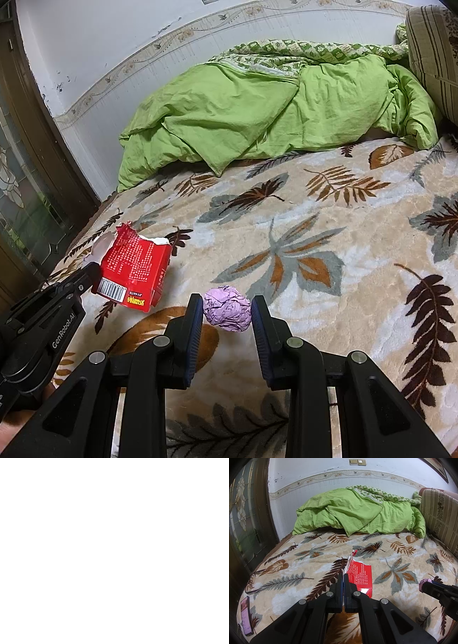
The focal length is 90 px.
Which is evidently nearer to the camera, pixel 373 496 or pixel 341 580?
pixel 341 580

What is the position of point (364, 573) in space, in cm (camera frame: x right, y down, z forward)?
(4.3, 4.0, 16.7)

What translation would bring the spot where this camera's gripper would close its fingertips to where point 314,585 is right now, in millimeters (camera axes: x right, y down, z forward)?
(-82, 56, 102)

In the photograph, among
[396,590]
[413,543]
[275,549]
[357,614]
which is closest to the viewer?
[357,614]

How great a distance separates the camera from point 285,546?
479 mm

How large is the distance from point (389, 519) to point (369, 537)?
22.6 centimetres

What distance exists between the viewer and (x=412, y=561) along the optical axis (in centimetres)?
27.5

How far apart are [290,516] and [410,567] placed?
1118 millimetres

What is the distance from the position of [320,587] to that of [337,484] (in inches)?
34.43

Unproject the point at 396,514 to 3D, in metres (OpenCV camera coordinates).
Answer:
(0.376, -0.277, 0.503)

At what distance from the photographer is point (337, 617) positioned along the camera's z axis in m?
0.152

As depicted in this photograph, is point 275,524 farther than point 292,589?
Yes

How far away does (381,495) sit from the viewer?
603 mm

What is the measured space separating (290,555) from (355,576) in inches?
14.33

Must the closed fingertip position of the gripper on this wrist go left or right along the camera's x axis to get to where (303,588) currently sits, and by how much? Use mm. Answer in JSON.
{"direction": "left", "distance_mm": 112}

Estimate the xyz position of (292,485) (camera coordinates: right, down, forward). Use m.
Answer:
(-0.555, -0.733, 0.620)

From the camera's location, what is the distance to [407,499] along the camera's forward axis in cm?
52.1

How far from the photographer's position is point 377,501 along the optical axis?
509 mm

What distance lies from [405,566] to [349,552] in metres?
0.235

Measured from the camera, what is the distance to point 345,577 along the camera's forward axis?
110 millimetres

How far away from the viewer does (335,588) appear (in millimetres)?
91

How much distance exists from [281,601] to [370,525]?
0.602m

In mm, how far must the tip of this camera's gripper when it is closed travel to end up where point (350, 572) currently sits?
36

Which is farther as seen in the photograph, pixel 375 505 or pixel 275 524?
pixel 275 524

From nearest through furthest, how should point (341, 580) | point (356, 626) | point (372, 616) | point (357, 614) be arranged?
point (372, 616)
point (341, 580)
point (356, 626)
point (357, 614)

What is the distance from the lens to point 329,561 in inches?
12.69

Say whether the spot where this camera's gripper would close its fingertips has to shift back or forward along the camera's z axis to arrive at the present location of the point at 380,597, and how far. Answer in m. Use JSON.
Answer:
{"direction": "forward", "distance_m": 0.056}
